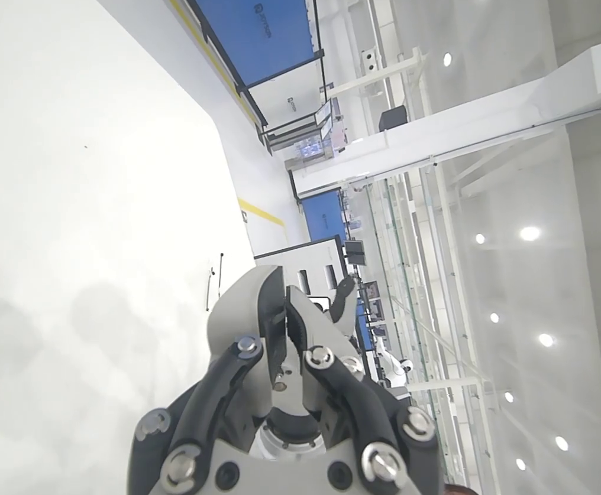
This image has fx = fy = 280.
The depth at the spot at (302, 201) is 4.53 metres.
The depth at the spot at (518, 184) is 3.34 metres.
The depth at the spot at (385, 29) is 4.46 metres.
The depth at the spot at (188, 301) is 0.38 metres.
The depth at the spot at (241, 130) is 2.69 metres.
The depth at the spot at (393, 315) is 5.03 metres.
